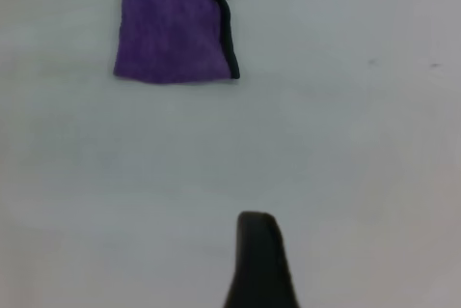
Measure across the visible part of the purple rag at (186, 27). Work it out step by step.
Real size ~ 10.6 cm
Endpoints: (121, 27), (230, 28)
Size in pixels = sqrt((230 - 121)**2 + (28 - 27)**2) = 109 px
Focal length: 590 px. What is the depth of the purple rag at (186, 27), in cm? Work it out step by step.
Depth = focal length * real size / size in pixels = 590 * 10.6 / 109 = 57.4 cm
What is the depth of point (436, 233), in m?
0.47
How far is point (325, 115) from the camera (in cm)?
52.9
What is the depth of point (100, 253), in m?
0.47
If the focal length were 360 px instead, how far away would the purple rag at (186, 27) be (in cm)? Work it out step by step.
Depth = focal length * real size / size in pixels = 360 * 10.6 / 109 = 35.0 cm
